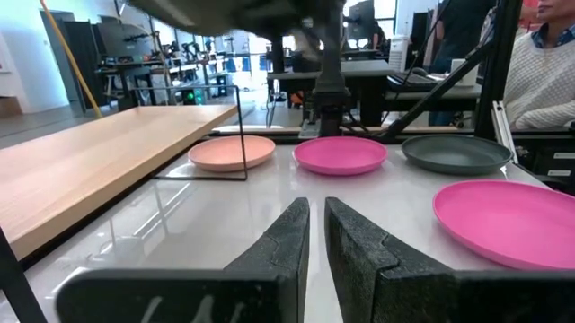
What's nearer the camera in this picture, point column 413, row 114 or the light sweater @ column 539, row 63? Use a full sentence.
Of point column 413, row 114 and the light sweater @ column 539, row 63, the shallower in depth is point column 413, row 114.
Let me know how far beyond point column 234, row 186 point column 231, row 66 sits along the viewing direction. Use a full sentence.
In this image, point column 231, row 66 is behind point column 234, row 186 by roughly 423.9 cm.
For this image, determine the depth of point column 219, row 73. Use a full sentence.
The image puts point column 219, row 73 at a depth of 478.2 cm.
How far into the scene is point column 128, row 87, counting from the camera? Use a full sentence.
The distance from the camera to point column 128, row 87 is 368.6 cm.
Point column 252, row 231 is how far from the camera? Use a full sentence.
Point column 252, row 231 sits 40.8 cm from the camera.
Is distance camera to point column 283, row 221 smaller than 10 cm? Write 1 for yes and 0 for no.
1
